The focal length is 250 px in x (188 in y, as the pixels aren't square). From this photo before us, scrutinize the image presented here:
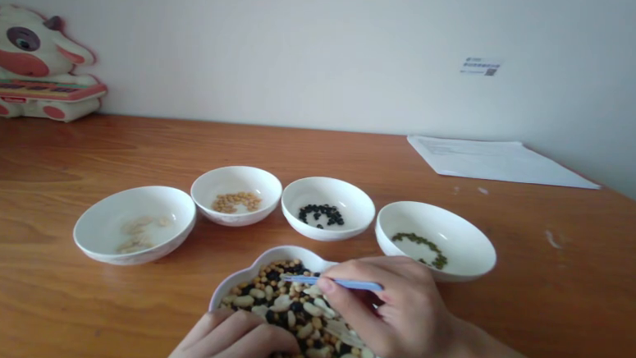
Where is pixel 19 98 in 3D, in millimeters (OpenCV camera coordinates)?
(-654, -224, 429)

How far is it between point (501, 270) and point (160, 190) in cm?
43.1

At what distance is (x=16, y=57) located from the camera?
1.260ft

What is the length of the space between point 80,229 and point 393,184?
463 millimetres

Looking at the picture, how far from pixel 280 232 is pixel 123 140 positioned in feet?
1.459

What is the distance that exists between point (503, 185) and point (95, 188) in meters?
0.728

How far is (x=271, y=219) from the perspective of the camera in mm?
386

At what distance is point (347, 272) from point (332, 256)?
12.8 cm

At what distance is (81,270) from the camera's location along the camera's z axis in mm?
258

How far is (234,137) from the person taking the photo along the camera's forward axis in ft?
1.841

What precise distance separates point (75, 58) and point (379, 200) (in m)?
0.743

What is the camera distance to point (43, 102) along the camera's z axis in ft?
1.501

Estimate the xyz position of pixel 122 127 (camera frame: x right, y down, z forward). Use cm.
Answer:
(-48.7, -16.4, 54.9)

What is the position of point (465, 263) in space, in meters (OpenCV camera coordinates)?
(0.159, 0.119, 0.342)

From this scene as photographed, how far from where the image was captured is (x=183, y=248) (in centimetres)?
31.5

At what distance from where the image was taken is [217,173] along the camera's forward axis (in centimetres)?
34.5

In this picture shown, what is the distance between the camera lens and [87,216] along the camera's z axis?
0.257 m

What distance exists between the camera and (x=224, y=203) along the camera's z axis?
36.7 centimetres
